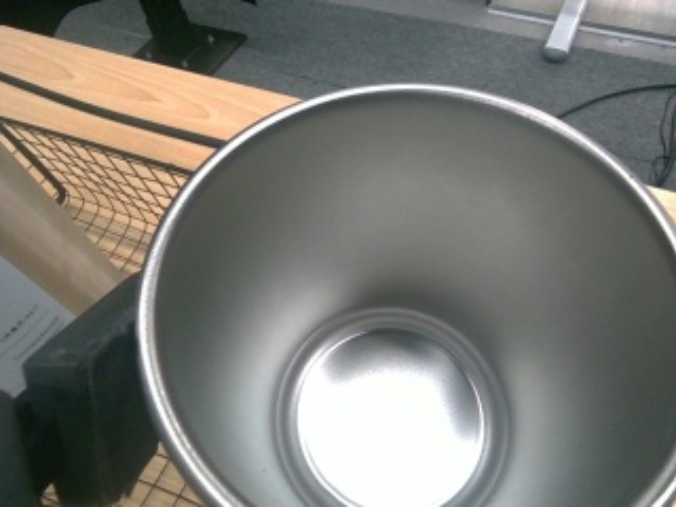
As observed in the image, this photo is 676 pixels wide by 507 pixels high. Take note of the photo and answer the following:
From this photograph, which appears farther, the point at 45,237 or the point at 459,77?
the point at 459,77

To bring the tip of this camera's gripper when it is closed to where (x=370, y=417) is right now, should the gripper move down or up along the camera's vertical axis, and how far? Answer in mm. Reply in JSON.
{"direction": "down", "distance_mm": 31}

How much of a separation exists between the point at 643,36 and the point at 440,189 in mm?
1674

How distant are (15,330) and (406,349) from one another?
0.129 m

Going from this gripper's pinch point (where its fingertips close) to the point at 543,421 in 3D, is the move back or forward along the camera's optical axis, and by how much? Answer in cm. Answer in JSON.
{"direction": "back", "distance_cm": 2.4}

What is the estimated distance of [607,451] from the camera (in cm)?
7.1

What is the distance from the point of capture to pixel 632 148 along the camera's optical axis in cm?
111.5

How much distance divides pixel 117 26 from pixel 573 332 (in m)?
1.825

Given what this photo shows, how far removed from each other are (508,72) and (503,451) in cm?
141.7

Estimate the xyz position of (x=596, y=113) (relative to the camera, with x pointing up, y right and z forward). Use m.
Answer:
(0.378, 0.696, 1.191)

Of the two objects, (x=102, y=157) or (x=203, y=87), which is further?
(x=203, y=87)

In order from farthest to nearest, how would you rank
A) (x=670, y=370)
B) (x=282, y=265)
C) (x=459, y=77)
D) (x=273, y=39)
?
(x=273, y=39), (x=459, y=77), (x=282, y=265), (x=670, y=370)

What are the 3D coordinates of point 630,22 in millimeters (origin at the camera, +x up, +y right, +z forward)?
(726, 918, 1380)

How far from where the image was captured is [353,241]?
9.9 cm

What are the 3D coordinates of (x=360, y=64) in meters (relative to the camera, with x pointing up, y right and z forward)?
(0.575, 0.069, 1.392)

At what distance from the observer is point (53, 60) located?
0.417 m

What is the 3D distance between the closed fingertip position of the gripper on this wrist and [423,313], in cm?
1.0

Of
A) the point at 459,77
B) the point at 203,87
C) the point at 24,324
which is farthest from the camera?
the point at 459,77

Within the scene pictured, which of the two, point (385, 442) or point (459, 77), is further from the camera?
point (459, 77)

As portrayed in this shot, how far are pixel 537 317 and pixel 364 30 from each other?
157.6 centimetres

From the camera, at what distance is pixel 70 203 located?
0.319m

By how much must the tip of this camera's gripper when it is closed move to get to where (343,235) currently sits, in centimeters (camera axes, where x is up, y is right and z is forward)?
(1.0, -1.4, -1.4)

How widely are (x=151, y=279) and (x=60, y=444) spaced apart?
2.5 cm

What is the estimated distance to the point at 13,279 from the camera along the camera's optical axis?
0.148 meters

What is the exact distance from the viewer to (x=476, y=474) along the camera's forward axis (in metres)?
0.096

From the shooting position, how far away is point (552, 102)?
1229 mm

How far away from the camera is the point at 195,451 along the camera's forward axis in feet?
0.188
